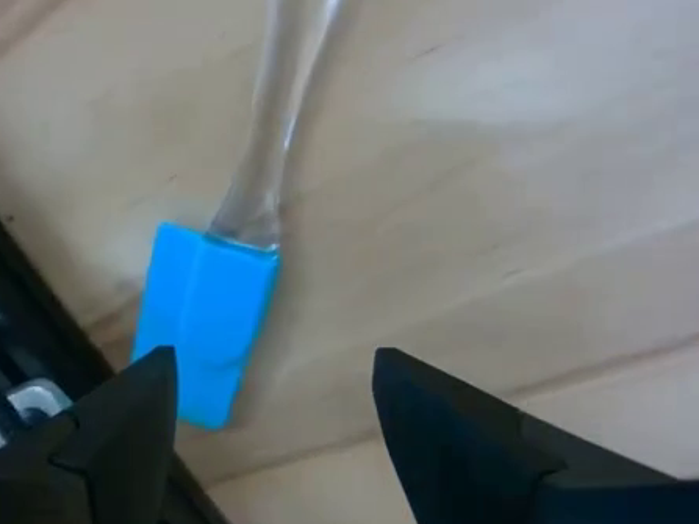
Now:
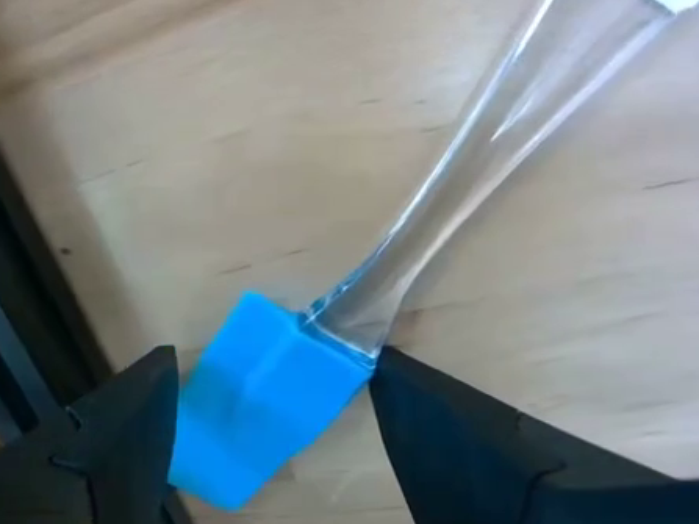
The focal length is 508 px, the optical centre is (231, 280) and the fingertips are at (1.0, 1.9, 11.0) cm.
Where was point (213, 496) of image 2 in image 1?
[188, 413]
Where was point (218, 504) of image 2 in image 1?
[194, 421]
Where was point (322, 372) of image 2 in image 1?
[237, 273]
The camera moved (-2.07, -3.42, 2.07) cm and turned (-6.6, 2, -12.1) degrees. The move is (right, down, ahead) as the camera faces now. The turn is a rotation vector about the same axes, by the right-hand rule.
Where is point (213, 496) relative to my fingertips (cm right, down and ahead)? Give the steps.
In image 1: (188, 413)
Lens distortion: small
Corrected for the turn = (188, 413) rotated by (6.6, -2, 12.1) degrees = (151, 339)
Parallax in y = 339 - 496 = -157 px
Pixels from centre = 339 - 280 = 59 px
Depth = (focal length * move down - pixels from centre * move ahead) / parallax = (508 * (-3.42) - 59 * 2.07) / (-157) = (-1737.36 - 122.13) / (-157) = -1859.49 / (-157) = 11.8 cm
Right of the camera = (x - centre x) * depth / focal length = (213 - 231) * 11.8 / 508 = -0.4 cm
Down from the camera = (y - centre y) * depth / focal length = (496 - 280) * 11.8 / 508 = 5.0 cm
From the fingertips = (right, down, depth) - fingertips = (-0.4, 5.0, 11.8) - (1.0, 1.9, 11.0) = (-1.4, 3.1, 0.8) cm
Is that point where the fingertips would close? no
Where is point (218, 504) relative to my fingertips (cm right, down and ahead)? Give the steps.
In image 1: (194, 421)
Lens distortion: small
Corrected for the turn = (194, 421) rotated by (6.6, -2, 12.1) degrees = (155, 348)
Parallax in y = 348 - 504 = -156 px
Pixels from centre = 348 - 280 = 68 px
Depth = (focal length * move down - pixels from centre * move ahead) / parallax = (508 * (-3.42) - 68 * 2.07) / (-156) = (-1737.36 - 140.76) / (-156) = -1878.12 / (-156) = 12.0 cm
Right of the camera = (x - centre x) * depth / focal length = (218 - 231) * 12.0 / 508 = -0.3 cm
Down from the camera = (y - centre y) * depth / focal length = (504 - 280) * 12.0 / 508 = 5.3 cm
From the fingertips = (right, down, depth) - fingertips = (-0.3, 5.3, 12.0) - (1.0, 1.9, 11.0) = (-1.3, 3.4, 1.0) cm
Is that point where the fingertips would close? no
